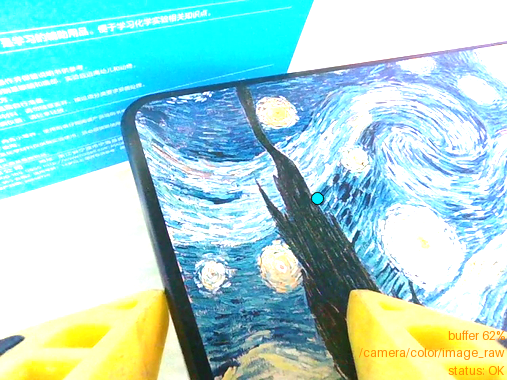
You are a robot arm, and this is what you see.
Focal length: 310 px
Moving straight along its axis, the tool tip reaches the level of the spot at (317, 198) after 2.6 cm.
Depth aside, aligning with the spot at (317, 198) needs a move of 2.1 cm right and 1.6 cm up.
